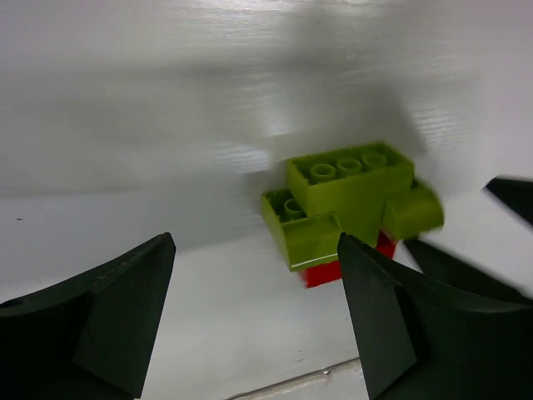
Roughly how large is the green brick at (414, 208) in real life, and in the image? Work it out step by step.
Physical size ≈ 3.1 cm
Edge pixels: (383, 221), (438, 199)
Size in pixels = √((438 − 383)² + (221 − 199)²) = 59 px
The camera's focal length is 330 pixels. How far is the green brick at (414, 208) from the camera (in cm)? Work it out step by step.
Distance from the camera = focal length × physical size / size in pixels = 330 × 3.1 / 59 = 17.3 cm
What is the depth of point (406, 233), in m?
0.175
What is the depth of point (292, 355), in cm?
30.1
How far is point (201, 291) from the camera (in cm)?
21.8
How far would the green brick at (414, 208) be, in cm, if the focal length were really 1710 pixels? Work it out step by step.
Distance from the camera = focal length × physical size / size in pixels = 1710 × 3.1 / 59 = 89.8 cm
